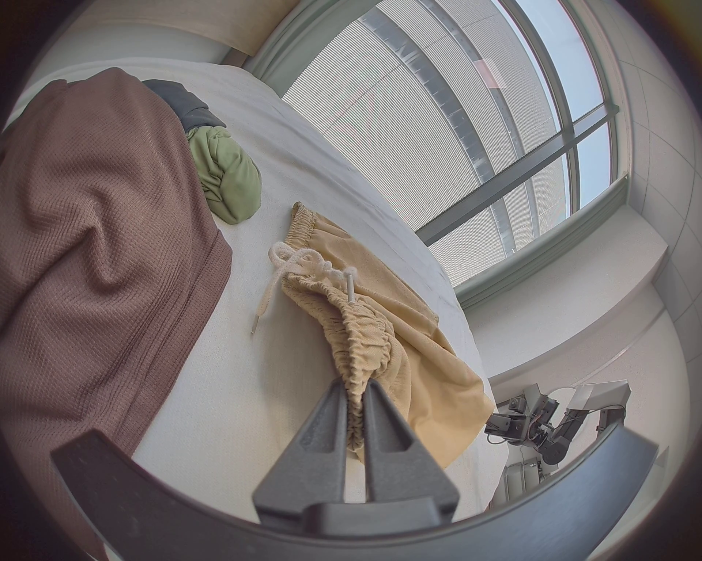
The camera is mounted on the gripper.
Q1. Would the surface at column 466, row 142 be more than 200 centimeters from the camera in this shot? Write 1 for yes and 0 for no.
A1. 0

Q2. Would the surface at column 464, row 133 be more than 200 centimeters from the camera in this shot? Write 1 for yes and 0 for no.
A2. 0

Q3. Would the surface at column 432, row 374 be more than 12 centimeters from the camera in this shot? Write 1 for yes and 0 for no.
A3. 1

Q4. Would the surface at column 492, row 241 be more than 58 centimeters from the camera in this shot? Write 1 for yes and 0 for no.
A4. 1

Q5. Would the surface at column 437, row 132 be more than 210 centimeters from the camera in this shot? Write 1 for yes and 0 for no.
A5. 0

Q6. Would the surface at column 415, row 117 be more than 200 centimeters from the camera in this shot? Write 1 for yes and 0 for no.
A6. 0

